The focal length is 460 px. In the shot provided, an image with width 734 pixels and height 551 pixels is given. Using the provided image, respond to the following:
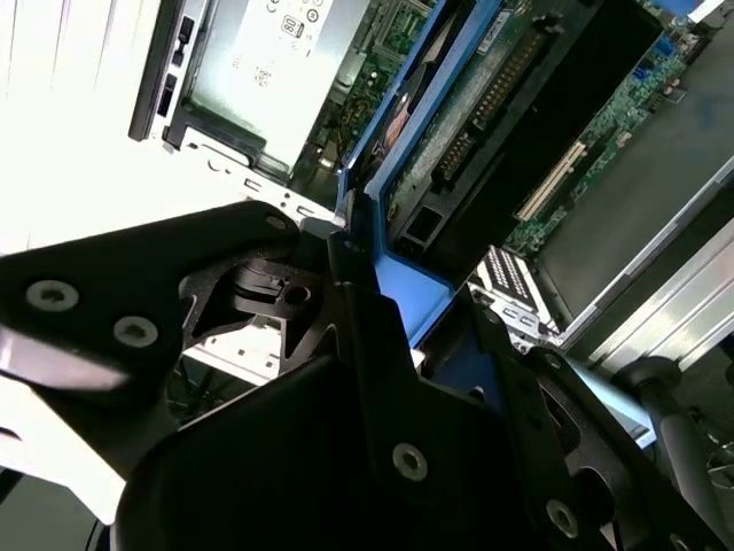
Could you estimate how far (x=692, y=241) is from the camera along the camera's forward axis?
0.29 m

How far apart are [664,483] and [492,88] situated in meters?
0.10

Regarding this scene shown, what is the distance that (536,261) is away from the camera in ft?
1.54

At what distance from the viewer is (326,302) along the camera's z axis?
10.4 centimetres

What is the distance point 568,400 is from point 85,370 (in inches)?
4.08

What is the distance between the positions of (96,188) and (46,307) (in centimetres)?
50.0

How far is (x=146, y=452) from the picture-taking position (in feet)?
0.21

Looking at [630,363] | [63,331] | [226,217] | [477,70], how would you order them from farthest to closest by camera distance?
[630,363] → [477,70] → [226,217] → [63,331]

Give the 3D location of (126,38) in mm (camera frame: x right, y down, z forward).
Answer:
(-218, -215, 410)

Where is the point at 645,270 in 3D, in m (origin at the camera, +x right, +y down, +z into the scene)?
(0.191, -0.002, 0.307)

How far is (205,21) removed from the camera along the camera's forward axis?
10.09 inches

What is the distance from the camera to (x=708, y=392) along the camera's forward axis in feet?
5.12

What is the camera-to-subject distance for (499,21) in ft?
0.41

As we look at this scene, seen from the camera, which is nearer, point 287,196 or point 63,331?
point 63,331

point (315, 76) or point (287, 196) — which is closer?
point (315, 76)

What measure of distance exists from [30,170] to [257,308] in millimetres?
519

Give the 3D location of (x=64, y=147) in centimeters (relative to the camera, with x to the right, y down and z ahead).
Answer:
(-31.3, -13.1, 46.8)

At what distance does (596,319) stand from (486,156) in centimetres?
25.6

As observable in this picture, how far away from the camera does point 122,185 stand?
485 millimetres

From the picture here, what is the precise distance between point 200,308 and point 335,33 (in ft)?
0.72

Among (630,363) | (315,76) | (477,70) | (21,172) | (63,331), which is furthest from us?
(630,363)

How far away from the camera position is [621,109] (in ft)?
1.31

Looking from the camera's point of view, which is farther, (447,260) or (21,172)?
(21,172)
